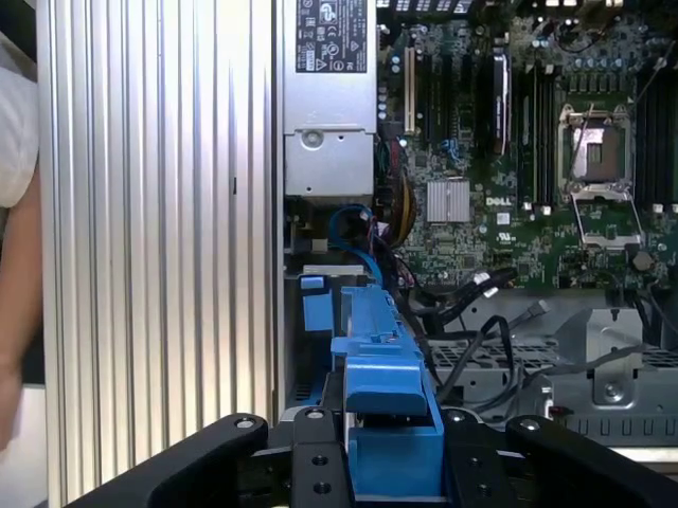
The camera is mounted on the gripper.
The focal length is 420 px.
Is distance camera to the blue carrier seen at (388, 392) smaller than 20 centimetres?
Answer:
Yes
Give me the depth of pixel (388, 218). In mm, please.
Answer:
It's about 402 millimetres away.
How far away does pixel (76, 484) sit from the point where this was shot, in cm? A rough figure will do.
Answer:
48 centimetres from the camera.
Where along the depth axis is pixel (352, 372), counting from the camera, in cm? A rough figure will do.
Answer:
About 11 centimetres from the camera.
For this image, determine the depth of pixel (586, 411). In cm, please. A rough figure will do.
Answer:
The depth is 37 centimetres.
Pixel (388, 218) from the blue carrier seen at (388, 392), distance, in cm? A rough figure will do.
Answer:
Around 31 centimetres.
